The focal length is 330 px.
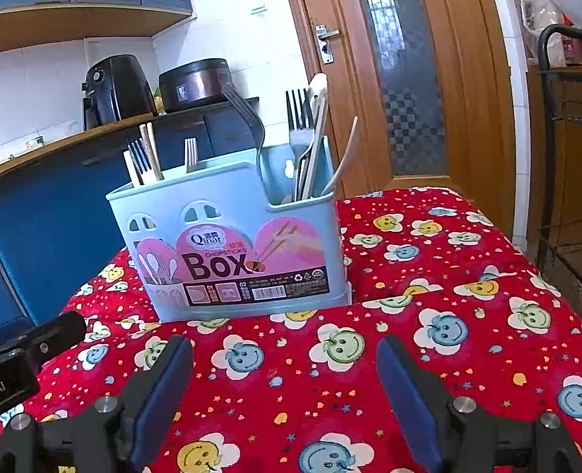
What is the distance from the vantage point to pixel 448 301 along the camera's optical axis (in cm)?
22.0

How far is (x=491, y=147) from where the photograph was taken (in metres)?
1.145

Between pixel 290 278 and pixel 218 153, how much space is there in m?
1.043

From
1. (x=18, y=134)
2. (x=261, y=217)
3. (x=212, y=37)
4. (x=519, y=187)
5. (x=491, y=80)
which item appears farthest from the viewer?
(x=212, y=37)

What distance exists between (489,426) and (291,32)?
1.510 m

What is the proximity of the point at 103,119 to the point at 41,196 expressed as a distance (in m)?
0.513

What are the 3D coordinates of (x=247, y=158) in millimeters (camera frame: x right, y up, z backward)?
(-38, 68, -274)

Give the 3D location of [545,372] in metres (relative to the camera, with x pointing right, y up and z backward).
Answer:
(0.156, -0.079, -0.139)

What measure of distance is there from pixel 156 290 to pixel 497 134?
1.375 m

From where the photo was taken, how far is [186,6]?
1.238 m

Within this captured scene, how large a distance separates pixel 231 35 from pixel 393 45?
2.430 ft

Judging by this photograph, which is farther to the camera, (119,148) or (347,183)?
(347,183)

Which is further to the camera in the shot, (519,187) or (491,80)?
(519,187)

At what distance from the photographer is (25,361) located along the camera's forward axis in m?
0.092

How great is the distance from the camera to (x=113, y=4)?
33.80 inches

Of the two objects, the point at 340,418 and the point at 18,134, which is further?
the point at 18,134

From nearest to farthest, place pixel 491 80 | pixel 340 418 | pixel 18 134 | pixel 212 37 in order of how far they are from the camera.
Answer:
1. pixel 340 418
2. pixel 18 134
3. pixel 491 80
4. pixel 212 37

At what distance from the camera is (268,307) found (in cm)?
26.3

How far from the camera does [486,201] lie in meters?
1.247

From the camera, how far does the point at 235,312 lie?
269 millimetres

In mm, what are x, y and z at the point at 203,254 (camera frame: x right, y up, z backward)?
(-68, -13, -245)

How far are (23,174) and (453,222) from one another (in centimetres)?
78.4

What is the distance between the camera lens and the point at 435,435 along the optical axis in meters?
0.062
